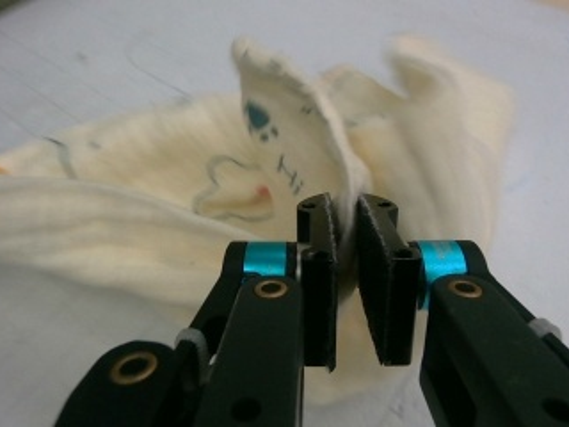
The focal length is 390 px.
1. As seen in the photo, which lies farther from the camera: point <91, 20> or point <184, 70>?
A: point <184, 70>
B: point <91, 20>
B
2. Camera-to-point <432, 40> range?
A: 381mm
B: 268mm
B
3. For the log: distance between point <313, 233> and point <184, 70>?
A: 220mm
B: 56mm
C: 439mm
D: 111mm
A
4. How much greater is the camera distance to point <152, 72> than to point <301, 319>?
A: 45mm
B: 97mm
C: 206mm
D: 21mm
C
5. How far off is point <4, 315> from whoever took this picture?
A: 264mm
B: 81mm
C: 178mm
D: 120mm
C
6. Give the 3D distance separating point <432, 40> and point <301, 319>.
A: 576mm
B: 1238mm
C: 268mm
C
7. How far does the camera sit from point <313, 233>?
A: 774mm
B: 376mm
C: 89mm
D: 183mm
C
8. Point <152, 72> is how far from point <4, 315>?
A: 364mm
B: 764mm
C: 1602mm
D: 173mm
D
